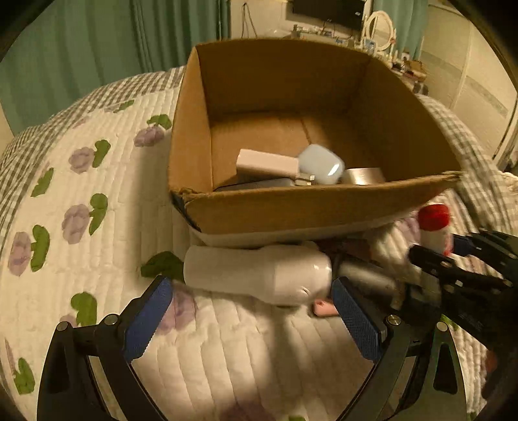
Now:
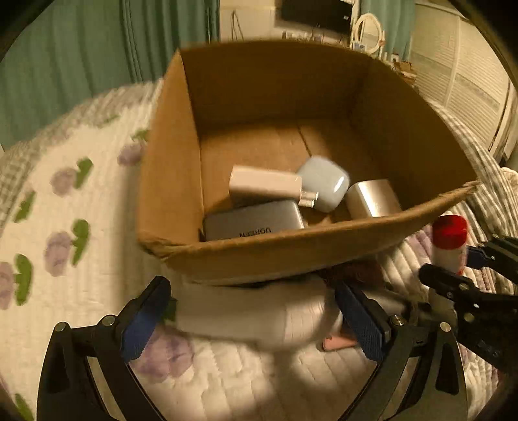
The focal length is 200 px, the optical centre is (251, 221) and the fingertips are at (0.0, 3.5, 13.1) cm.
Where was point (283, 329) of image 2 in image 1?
[277, 287]
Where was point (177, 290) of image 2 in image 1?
[185, 251]
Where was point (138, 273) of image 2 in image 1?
[152, 239]
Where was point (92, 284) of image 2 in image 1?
[108, 249]
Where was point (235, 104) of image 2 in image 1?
[244, 95]
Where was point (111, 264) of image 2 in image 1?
[127, 231]
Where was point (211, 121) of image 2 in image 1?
[221, 110]
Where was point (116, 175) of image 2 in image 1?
[133, 154]
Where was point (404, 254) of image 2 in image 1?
[393, 238]
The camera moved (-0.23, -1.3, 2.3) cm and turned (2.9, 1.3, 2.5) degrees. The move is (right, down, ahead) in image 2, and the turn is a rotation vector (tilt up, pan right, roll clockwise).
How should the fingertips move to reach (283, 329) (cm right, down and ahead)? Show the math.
In image 1: (277, 287)
Lens distortion: too large to triangulate
Depth: about 8.9 cm
Right of the camera: about 1.6 cm
Down from the camera: about 5.4 cm
From the fingertips = (right, down, depth) - fingertips = (1.6, 5.4, 8.9) - (0.0, 3.5, 13.1) = (1.6, 1.9, -4.2) cm
Is that point where the fingertips would close? maybe
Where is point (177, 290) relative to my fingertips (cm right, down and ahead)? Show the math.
In image 1: (185, 251)
Lens distortion: too large to triangulate
Depth: about 13.3 cm
Right of the camera: about -5.4 cm
Down from the camera: about 5.0 cm
From the fingertips = (right, down, depth) - fingertips = (-5.4, 5.0, 13.3) - (0.0, 3.5, 13.1) = (-5.4, 1.5, 0.2) cm
Is that point where the fingertips would close? no
